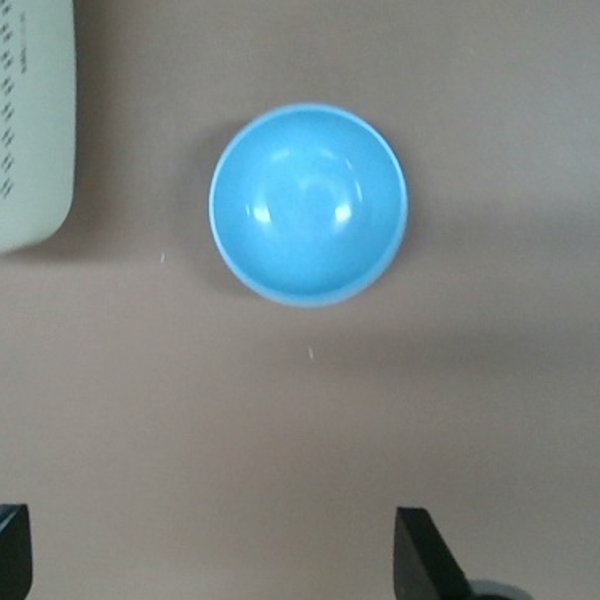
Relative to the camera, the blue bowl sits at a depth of 45.6 cm.
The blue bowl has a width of 13.7 cm.
